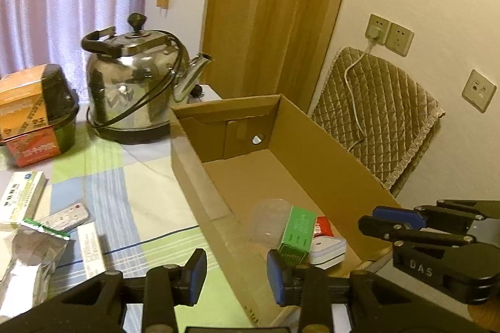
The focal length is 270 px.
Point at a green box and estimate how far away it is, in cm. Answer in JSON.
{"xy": [297, 237], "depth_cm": 26.2}
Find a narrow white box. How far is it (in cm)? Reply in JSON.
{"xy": [92, 248], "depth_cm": 30.0}
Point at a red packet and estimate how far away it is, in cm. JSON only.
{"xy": [322, 226], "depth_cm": 40.6}
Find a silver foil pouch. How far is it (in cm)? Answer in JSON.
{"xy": [24, 277], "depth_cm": 22.6}
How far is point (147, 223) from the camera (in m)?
0.388
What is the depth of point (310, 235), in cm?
26.7
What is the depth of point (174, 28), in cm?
79.0
